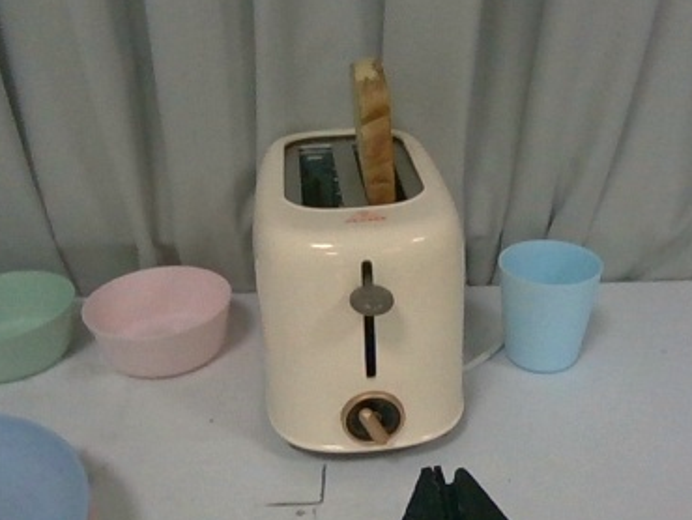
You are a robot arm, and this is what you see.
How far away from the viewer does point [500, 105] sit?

around 60.2cm

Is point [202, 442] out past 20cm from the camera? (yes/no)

yes

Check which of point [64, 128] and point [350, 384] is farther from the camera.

point [64, 128]

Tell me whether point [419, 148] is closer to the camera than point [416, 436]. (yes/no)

no

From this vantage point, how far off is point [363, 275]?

around 41.7cm

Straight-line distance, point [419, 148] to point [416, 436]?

around 20.9cm

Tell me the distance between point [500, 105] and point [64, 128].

around 35.0cm

